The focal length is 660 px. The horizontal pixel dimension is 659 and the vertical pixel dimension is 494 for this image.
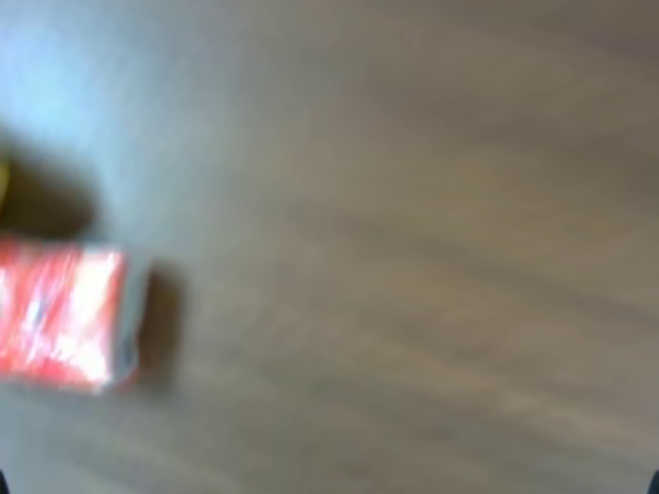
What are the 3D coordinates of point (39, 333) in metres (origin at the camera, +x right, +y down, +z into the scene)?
(-0.107, 0.032, 0.240)

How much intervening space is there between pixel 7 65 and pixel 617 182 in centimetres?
26.3

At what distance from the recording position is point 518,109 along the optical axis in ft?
0.87

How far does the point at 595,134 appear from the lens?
26.1 centimetres

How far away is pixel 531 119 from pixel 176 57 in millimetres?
151

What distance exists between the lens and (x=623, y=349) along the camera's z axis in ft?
0.83

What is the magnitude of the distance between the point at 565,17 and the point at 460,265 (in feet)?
0.36

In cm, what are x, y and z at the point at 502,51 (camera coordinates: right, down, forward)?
(7.1, -8.0, 26.8)

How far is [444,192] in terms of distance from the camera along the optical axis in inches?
10.41

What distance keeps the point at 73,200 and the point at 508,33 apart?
0.639ft

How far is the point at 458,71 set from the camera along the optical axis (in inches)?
10.58

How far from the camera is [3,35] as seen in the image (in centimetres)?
29.0

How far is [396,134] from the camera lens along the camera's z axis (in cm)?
26.9

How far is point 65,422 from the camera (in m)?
0.27

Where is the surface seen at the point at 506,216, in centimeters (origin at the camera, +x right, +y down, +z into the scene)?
(7.1, -1.2, 26.1)

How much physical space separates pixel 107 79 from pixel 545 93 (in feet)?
0.60

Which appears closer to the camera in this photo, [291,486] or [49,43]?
[291,486]

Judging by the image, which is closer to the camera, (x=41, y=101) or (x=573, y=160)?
(x=573, y=160)

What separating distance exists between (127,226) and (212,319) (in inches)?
2.11

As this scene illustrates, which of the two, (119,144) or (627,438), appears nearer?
(627,438)

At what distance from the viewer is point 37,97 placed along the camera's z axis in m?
0.28
